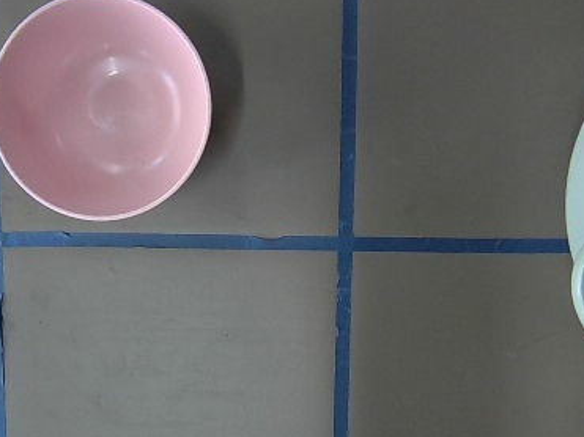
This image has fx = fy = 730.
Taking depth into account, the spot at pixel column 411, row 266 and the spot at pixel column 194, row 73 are 18.7 centimetres apart.
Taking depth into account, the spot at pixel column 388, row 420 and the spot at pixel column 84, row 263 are 23.2 centimetres apart.
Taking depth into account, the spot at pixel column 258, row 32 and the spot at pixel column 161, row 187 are 12.1 centimetres apart.
